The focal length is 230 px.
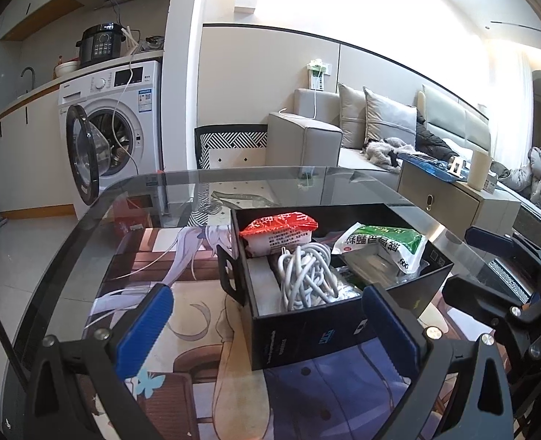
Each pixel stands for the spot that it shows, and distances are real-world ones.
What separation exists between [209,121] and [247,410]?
1.665m

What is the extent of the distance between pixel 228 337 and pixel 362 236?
0.143 metres

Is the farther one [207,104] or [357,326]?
[207,104]

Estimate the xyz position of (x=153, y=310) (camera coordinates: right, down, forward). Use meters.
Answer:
(-0.052, 0.040, 0.085)

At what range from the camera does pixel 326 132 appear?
0.900 metres

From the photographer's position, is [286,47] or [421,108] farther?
[421,108]

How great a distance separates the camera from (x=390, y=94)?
5.178 feet

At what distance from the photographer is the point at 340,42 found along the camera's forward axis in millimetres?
1316

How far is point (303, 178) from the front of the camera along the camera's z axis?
0.589 m

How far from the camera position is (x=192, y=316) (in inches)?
7.23

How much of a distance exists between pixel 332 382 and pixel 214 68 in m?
1.708

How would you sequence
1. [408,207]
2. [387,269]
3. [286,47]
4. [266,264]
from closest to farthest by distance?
[387,269], [266,264], [408,207], [286,47]

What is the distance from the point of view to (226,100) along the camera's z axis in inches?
56.36

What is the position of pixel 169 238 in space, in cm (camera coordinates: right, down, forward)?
(-13.5, 2.5, 28.2)

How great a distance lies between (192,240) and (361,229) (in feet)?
0.676

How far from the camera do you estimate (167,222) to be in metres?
0.321

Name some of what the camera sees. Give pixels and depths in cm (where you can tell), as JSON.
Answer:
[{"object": "grey sofa", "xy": [323, 145], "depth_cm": 93.3}, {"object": "cabinet", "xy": [450, 195], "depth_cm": 60.9}, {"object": "printed anime mat", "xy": [182, 254], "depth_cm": 25.6}, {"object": "coiled white cable", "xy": [307, 273]}, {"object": "washing machine", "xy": [115, 122], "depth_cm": 85.2}, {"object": "black open box", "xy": [307, 332], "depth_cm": 12.6}]

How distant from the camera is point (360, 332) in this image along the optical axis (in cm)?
15.0
